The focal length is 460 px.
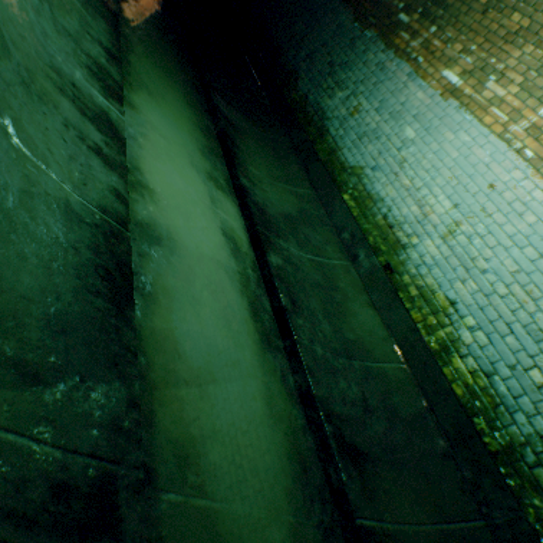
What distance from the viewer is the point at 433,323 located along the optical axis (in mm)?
4635

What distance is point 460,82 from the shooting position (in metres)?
5.61

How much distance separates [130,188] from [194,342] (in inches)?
45.0

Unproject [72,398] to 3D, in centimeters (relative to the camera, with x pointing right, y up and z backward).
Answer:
(-68, -43, -152)

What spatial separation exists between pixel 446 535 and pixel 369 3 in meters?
7.17

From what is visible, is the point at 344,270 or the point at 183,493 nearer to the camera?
the point at 183,493

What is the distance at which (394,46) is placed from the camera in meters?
6.56

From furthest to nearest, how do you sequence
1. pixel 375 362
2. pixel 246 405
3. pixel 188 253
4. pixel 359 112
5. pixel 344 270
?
pixel 359 112
pixel 344 270
pixel 375 362
pixel 188 253
pixel 246 405

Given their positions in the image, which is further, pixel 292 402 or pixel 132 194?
pixel 292 402

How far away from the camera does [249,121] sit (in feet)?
21.7

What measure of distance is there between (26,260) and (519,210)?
441cm

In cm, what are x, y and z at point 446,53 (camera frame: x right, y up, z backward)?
(213, 273, -592)

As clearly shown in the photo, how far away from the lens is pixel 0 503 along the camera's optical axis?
1.12 meters

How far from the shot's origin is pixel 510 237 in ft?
15.0

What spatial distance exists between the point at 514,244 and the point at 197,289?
3089 mm

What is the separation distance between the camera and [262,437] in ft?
8.79

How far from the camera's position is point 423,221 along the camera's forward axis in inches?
203

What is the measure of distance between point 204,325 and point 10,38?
1.91 metres

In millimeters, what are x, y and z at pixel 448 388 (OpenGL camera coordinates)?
(1459, -972, -4215)

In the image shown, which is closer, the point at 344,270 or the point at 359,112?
the point at 344,270

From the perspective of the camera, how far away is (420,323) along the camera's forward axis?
185 inches

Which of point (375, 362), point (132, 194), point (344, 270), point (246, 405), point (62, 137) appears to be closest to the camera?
point (62, 137)

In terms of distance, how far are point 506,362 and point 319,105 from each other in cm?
449
